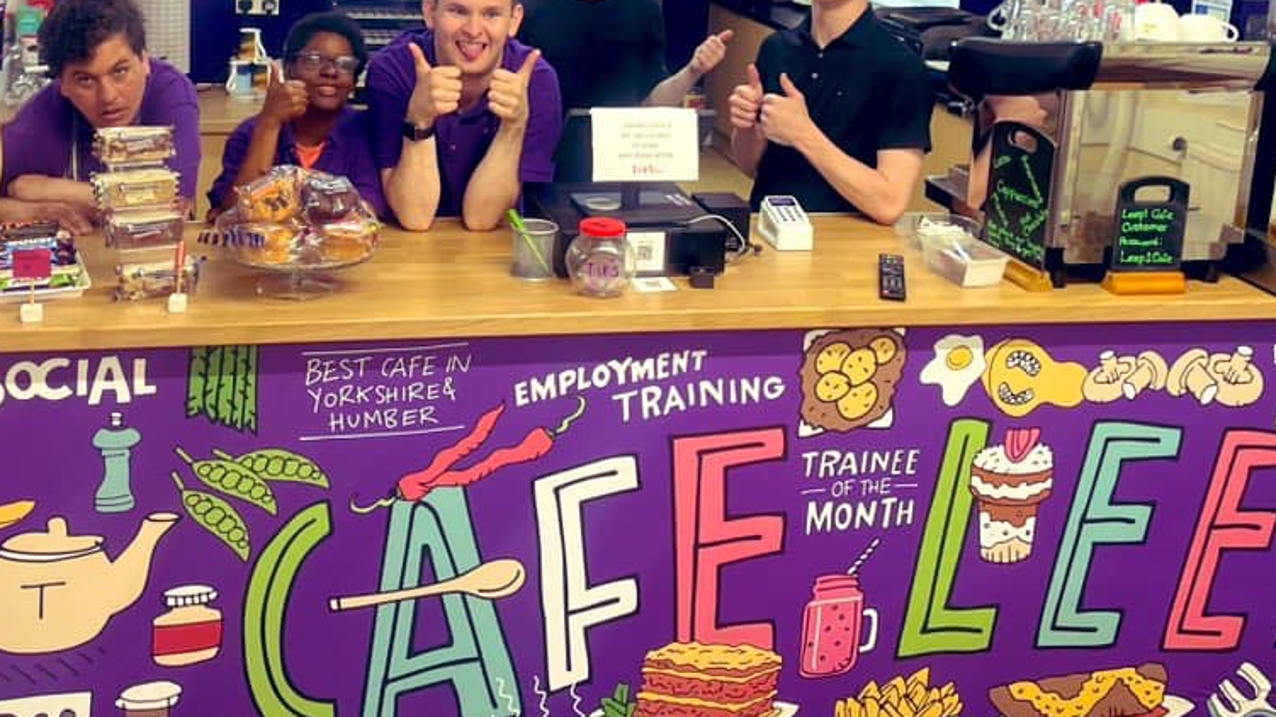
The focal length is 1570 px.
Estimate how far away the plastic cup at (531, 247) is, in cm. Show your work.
Endpoints: (533, 218), (533, 280)
Actual size ~ 10.6 cm
Size in the image = 280 - 218 = 62 px
Depth = focal length * actual size / size in the image = 1570 * 10.6 / 62 = 268.4 cm
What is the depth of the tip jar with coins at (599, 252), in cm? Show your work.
Endpoints: (597, 216), (597, 297)
Actual size ~ 13.2 cm
Size in the image = 297 - 216 = 81 px
Depth = focal length * actual size / size in the image = 1570 * 13.2 / 81 = 255.9 cm
